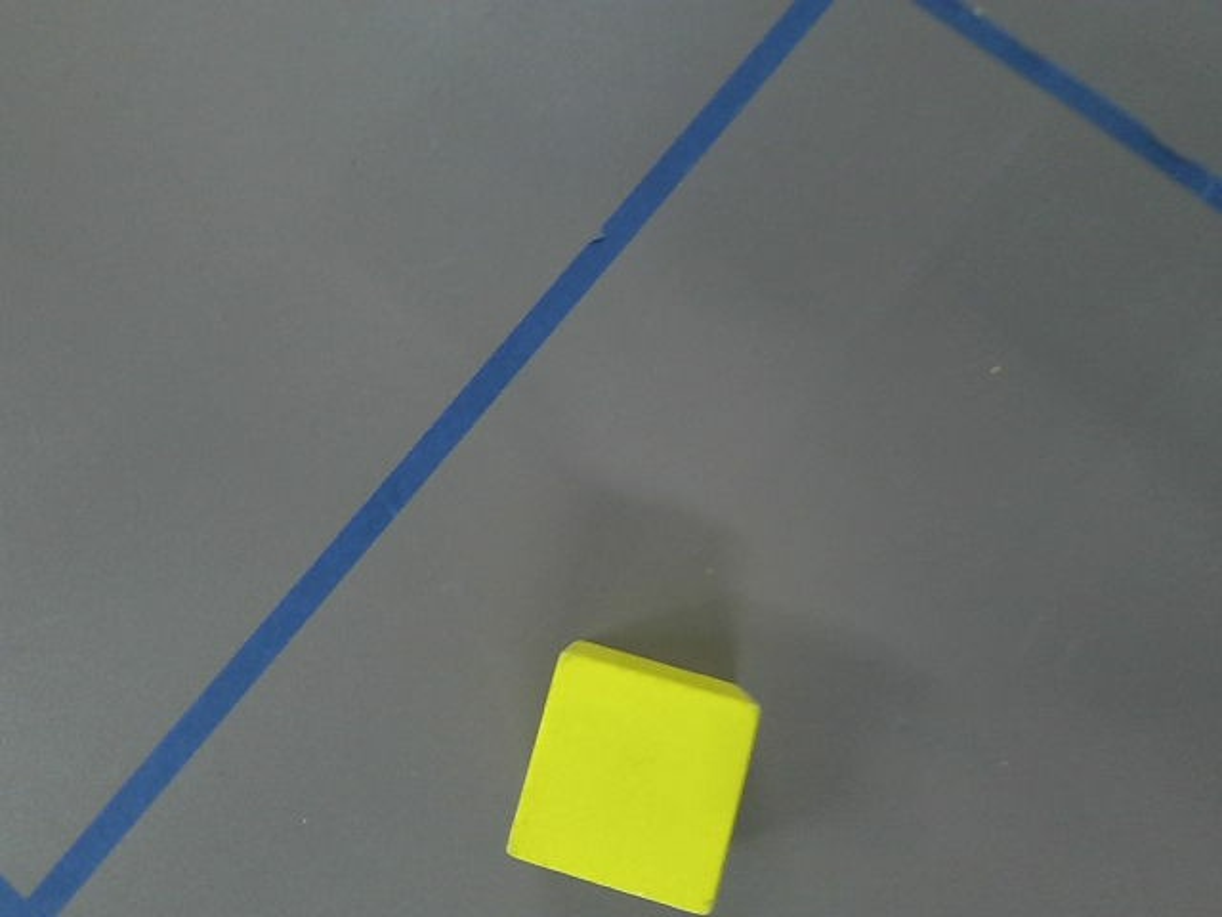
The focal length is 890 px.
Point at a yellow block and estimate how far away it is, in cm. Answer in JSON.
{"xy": [642, 746], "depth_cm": 21.1}
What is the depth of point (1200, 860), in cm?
25.1
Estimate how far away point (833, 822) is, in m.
0.255
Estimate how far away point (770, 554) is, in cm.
26.7
